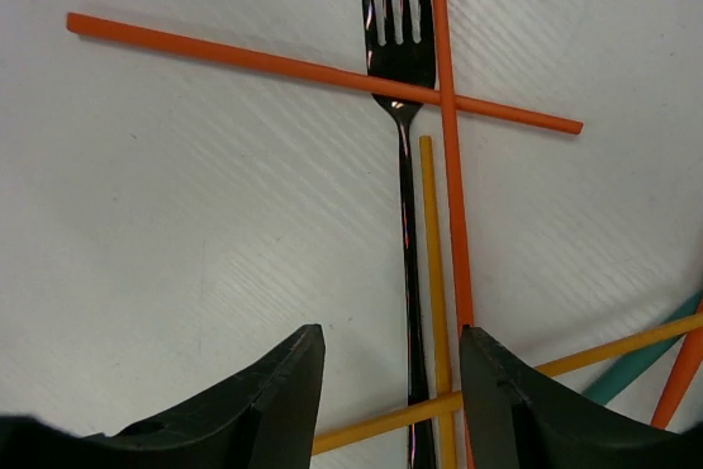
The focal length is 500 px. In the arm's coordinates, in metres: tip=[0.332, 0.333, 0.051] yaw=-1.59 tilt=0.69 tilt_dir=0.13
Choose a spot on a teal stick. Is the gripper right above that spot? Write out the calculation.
Teal stick: at (631, 364)
Where the gripper would land: (404, 302)
Error right in the picture ≈ 0.082 m
Error up in the picture ≈ -0.021 m
Picture right, in the arm's axes = (cos(yaw), sin(yaw)) = (cos(-1.59), sin(-1.59)) = (-0.019, -1.000)
Picture up, in the arm's axes = (-sin(yaw), cos(yaw)) = (1.000, -0.019)
Move = error right × picture right + error up × picture up = 0.082 × (-0.019, -1.000) + (-0.021) × (1.000, -0.019) = (-0.023, -0.082) m
Target = tip + move = (0.332, 0.333) + (-0.023, -0.082) = (0.309, 0.251) m
Length of the move = √((-0.023)² + (-0.082)²) = 0.085 m
Lined up (within 0.02 m)? 0.085 ≥ 0.02, so no
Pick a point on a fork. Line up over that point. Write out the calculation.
Fork: at (409, 60)
Where the gripper would land: (404, 302)
Error right in the picture ≈ 0.002 m
Error up in the picture ≈ 0.087 m
Picture right, in the arm's axes = (cos(yaw), sin(yaw)) = (cos(-1.59), sin(-1.59)) = (-0.019, -1.000)
Picture up, in the arm's axes = (-sin(yaw), cos(yaw)) = (1.000, -0.019)
Move = error right × picture right + error up × picture up = 0.002 × (-0.019, -1.000) + 0.087 × (1.000, -0.019) = (0.087, -0.004) m
Target = tip + move = (0.332, 0.333) + (0.087, -0.004) = (0.419, 0.329) m
Length of the move = √(0.087² + (-0.004)²) = 0.087 m
Lined up to begin with (within 0.02 m)? 0.087 ≥ 0.02, so no
